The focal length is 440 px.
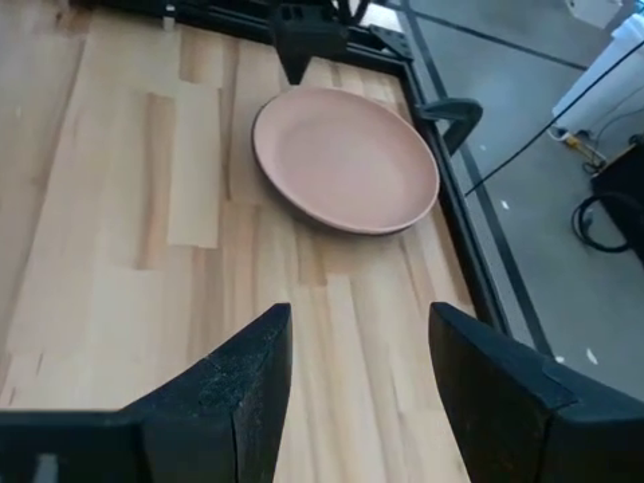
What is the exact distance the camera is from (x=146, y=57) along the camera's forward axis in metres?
0.46

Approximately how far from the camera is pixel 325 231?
0.42m

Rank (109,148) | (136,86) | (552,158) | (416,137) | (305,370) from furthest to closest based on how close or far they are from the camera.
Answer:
(552,158) > (416,137) > (136,86) > (109,148) > (305,370)

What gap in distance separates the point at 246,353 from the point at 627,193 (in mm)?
2563

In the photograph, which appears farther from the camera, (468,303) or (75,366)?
(468,303)

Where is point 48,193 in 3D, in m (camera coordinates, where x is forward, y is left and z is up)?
(0.342, 0.216, 0.038)

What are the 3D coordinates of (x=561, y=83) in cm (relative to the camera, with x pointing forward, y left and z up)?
(291.3, -161.8, 106.5)

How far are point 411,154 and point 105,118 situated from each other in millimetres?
318

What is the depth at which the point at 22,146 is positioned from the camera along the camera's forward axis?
356 mm

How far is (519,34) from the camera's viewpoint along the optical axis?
3.13 m

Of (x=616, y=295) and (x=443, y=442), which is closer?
(x=443, y=442)

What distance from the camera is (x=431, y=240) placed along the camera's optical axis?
466 millimetres

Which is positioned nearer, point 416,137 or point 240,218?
point 240,218

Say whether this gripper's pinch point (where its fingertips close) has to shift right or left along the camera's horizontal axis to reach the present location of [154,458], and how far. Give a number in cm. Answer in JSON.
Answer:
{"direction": "left", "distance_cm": 2.5}

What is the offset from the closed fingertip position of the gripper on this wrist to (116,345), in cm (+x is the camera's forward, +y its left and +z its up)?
(19.1, 15.4, -5.3)

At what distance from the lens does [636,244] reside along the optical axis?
209.8cm

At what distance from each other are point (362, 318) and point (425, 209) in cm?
13.1

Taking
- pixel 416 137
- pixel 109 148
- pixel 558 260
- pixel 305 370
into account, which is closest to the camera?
pixel 305 370

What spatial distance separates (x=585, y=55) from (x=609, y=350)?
265.7cm

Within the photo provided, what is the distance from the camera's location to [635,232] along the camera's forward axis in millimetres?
2086

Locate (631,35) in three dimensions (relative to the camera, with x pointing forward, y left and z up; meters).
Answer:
(2.193, -1.577, 1.050)

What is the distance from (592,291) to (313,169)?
188.2cm

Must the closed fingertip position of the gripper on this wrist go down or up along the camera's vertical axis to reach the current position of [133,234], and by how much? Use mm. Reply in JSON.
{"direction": "up", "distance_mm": 25}

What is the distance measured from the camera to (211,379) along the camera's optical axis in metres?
0.07

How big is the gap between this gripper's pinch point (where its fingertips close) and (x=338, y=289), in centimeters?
28.3

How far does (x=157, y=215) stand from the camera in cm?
36.6

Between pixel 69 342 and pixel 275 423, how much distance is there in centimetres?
26.3
